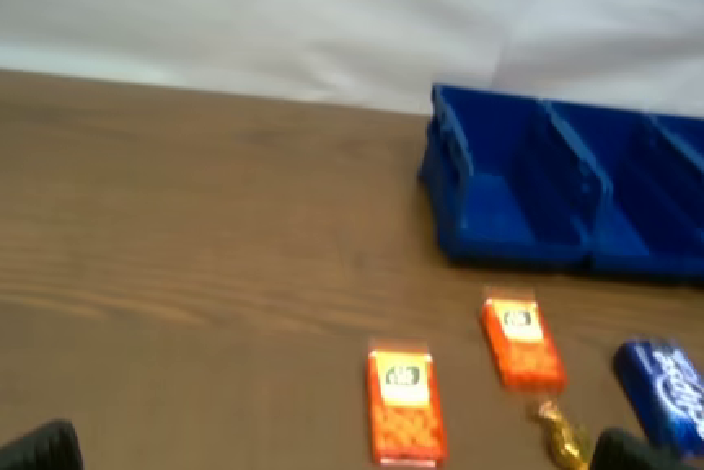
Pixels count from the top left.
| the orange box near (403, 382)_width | 3.8 centimeters |
